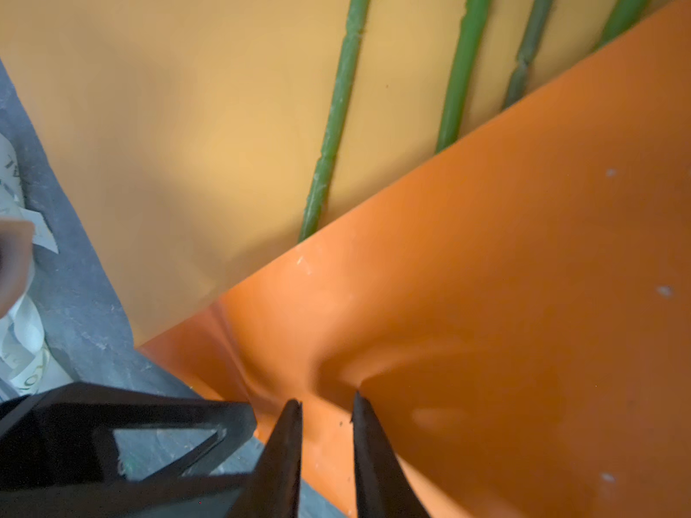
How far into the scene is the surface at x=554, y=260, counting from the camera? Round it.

7 centimetres.

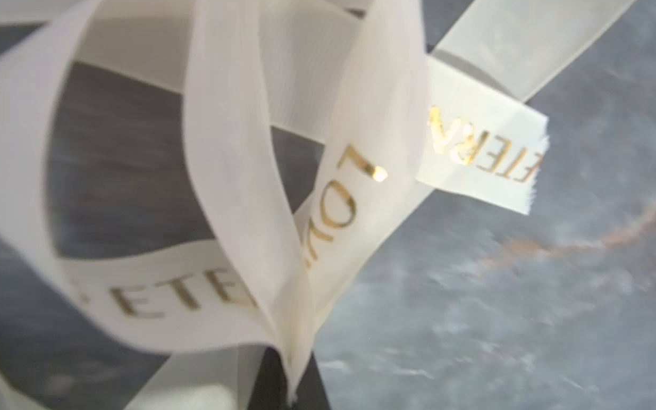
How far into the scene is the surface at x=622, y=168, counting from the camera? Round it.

13 centimetres.

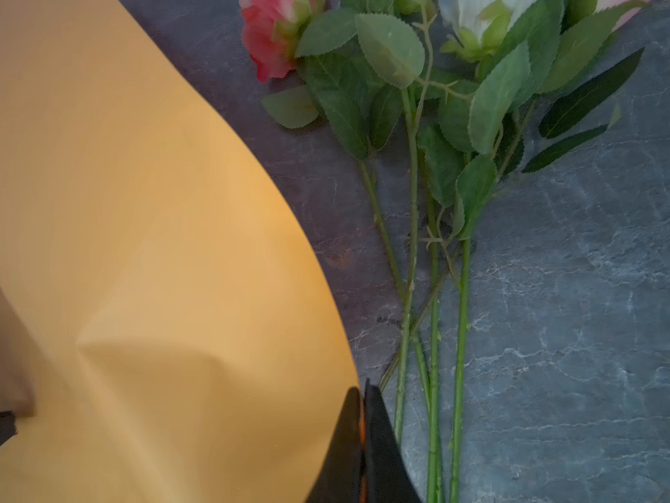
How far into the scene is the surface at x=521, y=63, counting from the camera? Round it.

13 centimetres.

